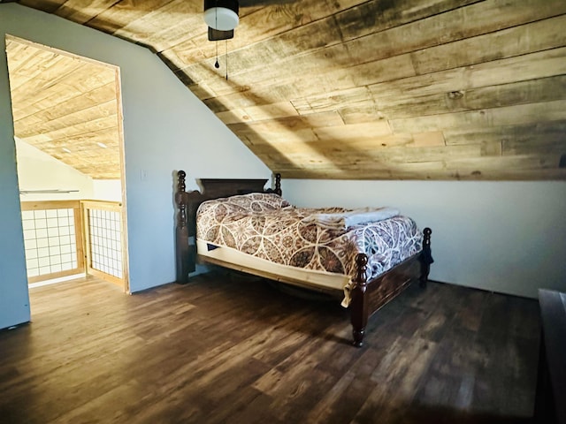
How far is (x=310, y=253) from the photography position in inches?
95.2

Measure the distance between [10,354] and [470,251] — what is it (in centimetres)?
405

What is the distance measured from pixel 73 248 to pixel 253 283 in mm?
2331

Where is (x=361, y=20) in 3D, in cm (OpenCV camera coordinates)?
(51, -126, 202)

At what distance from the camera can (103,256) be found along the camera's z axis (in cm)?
371

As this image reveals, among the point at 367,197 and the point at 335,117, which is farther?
the point at 367,197

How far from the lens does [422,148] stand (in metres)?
3.03

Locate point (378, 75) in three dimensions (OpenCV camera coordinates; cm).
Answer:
(74, -107, 240)

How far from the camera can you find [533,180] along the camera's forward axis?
2.94 meters

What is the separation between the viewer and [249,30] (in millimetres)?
2344

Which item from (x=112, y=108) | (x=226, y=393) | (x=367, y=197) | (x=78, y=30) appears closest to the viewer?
(x=226, y=393)

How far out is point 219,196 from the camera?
3.76m

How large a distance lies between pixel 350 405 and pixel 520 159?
258 centimetres

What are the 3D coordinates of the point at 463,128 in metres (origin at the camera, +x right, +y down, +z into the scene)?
(1.54, -0.71, 2.61)

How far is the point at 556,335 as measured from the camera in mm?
1097

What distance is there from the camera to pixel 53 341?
7.11ft

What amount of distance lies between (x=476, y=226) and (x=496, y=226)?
7.0 inches

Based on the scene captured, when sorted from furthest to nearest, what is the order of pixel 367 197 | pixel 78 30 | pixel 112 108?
1. pixel 367 197
2. pixel 112 108
3. pixel 78 30

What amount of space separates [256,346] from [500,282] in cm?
265

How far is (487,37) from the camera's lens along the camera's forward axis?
1872mm

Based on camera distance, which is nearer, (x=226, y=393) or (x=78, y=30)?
(x=226, y=393)

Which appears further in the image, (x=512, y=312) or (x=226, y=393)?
(x=512, y=312)

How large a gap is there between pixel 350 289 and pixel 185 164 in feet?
7.55
